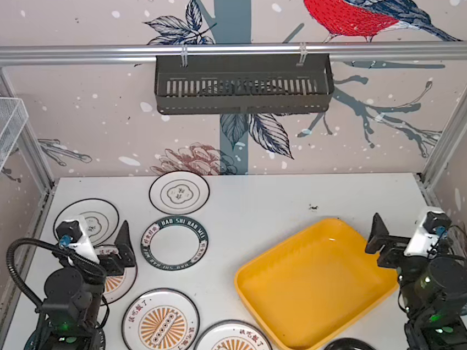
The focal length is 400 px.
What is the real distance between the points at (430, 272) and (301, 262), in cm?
45.1
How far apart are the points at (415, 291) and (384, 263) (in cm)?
10.6
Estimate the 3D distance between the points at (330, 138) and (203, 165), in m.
0.39
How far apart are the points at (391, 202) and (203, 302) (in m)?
0.64
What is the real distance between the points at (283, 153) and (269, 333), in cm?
57.9
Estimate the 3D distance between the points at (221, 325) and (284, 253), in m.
0.24
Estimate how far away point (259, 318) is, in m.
0.87
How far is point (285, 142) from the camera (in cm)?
118.8
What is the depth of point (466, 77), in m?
1.02
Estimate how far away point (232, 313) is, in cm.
93.6
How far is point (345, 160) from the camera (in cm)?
122.0
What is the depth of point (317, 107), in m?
0.93
